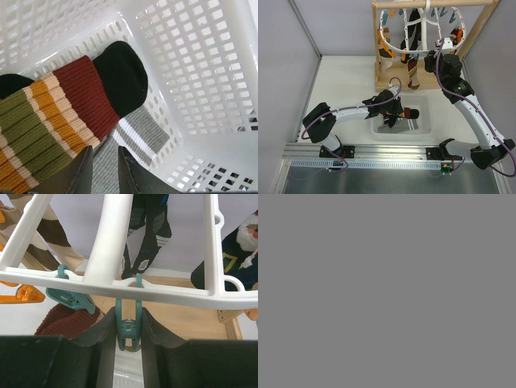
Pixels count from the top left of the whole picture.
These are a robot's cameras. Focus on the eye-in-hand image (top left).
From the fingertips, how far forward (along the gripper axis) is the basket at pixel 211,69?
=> 0.111m
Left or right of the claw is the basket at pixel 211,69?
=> right
